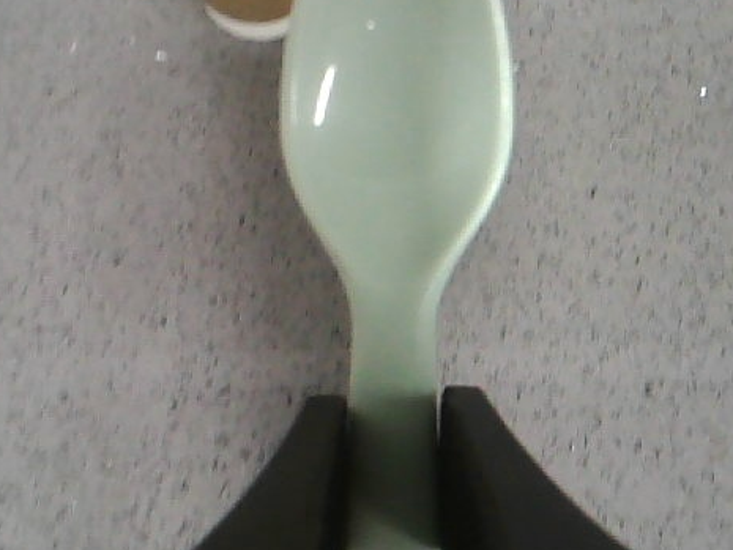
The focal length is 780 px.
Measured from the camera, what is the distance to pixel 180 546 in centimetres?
24.3

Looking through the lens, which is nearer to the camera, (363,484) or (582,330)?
(363,484)

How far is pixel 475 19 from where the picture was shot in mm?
146

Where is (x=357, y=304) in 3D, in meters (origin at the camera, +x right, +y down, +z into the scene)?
(-0.002, 0.005, 0.132)

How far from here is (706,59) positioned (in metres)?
0.330

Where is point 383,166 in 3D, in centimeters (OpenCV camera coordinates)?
(0.3, -2.0, 14.5)

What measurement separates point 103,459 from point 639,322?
0.206m

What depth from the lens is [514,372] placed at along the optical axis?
0.969 ft

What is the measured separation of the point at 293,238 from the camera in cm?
31.3

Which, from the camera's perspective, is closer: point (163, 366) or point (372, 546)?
point (372, 546)

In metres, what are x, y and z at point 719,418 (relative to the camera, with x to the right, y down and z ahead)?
(0.130, 0.053, 0.288)

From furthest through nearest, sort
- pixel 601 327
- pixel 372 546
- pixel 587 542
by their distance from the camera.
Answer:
pixel 601 327 > pixel 372 546 > pixel 587 542

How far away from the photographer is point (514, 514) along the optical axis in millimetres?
83

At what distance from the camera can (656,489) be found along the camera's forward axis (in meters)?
0.282

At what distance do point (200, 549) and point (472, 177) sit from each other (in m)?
0.084

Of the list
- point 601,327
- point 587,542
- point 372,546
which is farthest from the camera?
point 601,327

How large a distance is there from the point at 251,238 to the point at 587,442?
151mm

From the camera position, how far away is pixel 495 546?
79mm

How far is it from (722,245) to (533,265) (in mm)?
75

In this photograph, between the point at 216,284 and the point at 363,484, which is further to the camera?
the point at 216,284

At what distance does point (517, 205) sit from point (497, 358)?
0.064 metres

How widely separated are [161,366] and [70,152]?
0.097 meters

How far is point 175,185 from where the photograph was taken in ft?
1.057
